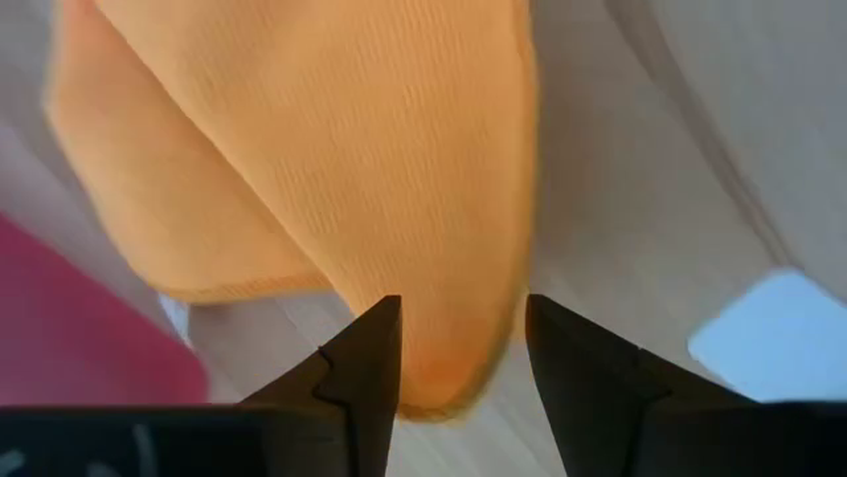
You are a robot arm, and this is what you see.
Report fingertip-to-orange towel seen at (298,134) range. 7 cm
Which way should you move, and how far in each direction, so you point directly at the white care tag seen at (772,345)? Right by 9 cm, down by 1 cm
